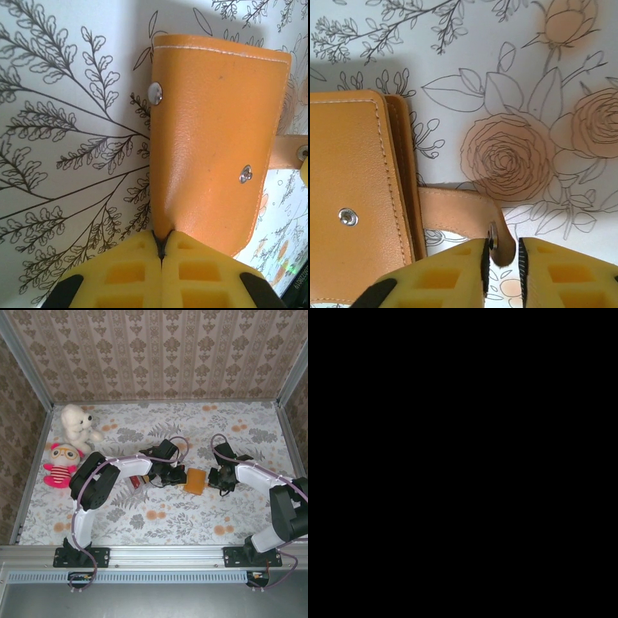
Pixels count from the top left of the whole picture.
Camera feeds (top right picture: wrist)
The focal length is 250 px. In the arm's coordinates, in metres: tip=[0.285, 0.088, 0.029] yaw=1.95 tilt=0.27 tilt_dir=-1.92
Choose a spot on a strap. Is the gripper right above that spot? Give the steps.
Strap: at (454, 208)
Spot straight below the gripper: (505, 244)
Offset right in the image ~ -0.025 m
Offset up in the image ~ 0.007 m
Image right, in the arm's axes = (cos(yaw), sin(yaw)) = (cos(1.95), sin(1.95)) = (-0.370, 0.929)
Image up, in the arm's axes = (-sin(yaw), cos(yaw)) = (-0.929, -0.370)
Move = offset right * image right + offset up * image up = -0.025 * (-0.370, 0.929) + 0.007 * (-0.929, -0.370) = (0.003, -0.026) m
Target = tip + move = (0.285, 0.088) + (0.003, -0.026) = (0.288, 0.062) m
Length of the move = sqrt(0.003**2 + (-0.026)**2) = 0.026 m
Lined up (within 0.02 m)? 0.026 >= 0.02, so no
